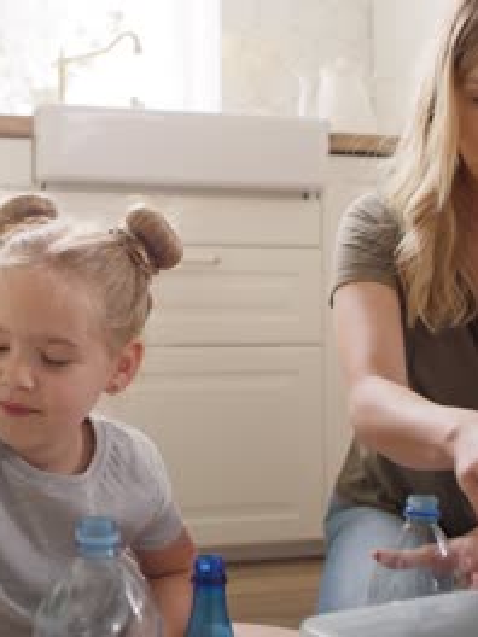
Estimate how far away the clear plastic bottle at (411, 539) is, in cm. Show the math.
Edge pixels: (411, 495), (411, 599)
True size ≈ 8.8 cm
Size in pixels = 599 - 495 = 104 px
Focal length ≈ 1040 px
Distance from the camera = focal length * true size / size in pixels = 1040 * 8.8 / 104 = 88.0 cm
